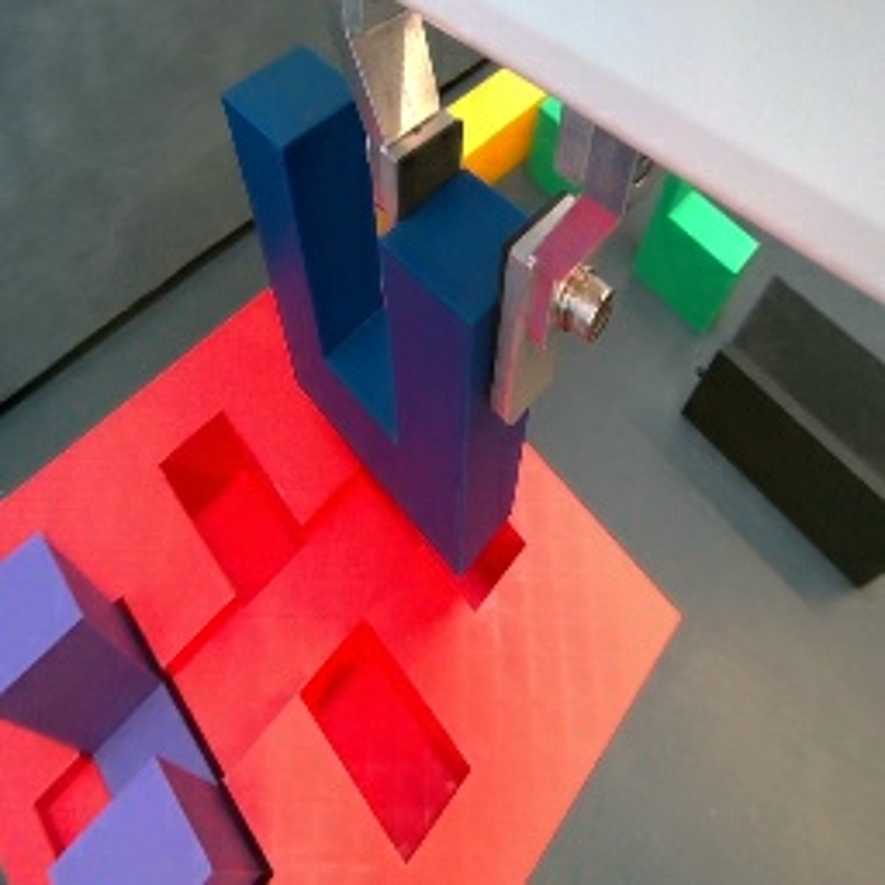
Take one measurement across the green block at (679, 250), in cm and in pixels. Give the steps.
Real span: about 6.0 cm
Edge pixels: (648, 232), (735, 282)
Span in the image = sqrt((735 - 648)^2 + (282 - 232)^2) = 100 px
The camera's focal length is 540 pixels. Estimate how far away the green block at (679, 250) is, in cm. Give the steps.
Distance from the camera = focal length * real span / span in the image = 540 * 6.0 / 100 = 32.4 cm
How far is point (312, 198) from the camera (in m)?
0.168
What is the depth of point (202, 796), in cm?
17.0
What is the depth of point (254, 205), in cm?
18.3
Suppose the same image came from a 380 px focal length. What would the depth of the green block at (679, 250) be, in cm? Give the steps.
Distance from the camera = focal length * real span / span in the image = 380 * 6.0 / 100 = 22.8 cm
